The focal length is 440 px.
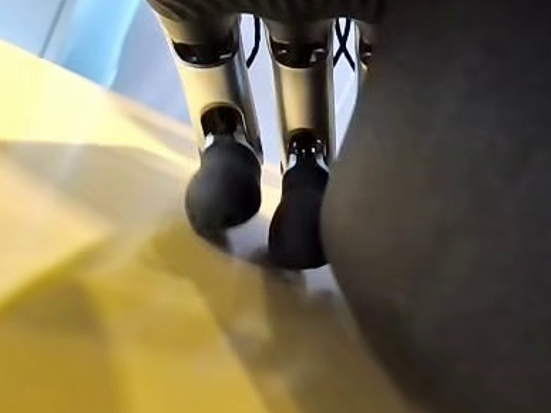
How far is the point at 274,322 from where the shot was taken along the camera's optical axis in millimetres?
93

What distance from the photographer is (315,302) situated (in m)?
0.11

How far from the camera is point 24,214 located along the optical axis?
0.09m

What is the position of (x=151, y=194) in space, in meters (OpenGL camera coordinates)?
(-0.035, 0.003, -0.138)

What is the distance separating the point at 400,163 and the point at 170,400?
48mm

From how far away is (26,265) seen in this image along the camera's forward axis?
0.08 metres

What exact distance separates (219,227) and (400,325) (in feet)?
0.21

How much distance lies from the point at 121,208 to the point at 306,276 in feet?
0.17

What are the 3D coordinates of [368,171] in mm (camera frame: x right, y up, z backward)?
(16, 6, -75)

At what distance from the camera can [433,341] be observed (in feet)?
0.21

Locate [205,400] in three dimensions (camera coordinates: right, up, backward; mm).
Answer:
(-10, -28, -63)

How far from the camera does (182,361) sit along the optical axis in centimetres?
6.9

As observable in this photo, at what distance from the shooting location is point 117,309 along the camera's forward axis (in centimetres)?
7.5

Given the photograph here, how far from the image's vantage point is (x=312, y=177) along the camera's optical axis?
130 millimetres

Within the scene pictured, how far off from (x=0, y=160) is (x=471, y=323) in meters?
0.11

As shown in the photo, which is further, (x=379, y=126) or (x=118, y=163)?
(x=118, y=163)

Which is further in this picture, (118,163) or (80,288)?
(118,163)

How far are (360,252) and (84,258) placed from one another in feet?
0.16

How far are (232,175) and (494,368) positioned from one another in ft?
0.27

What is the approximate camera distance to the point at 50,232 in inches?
3.54

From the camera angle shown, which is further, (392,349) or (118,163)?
(118,163)
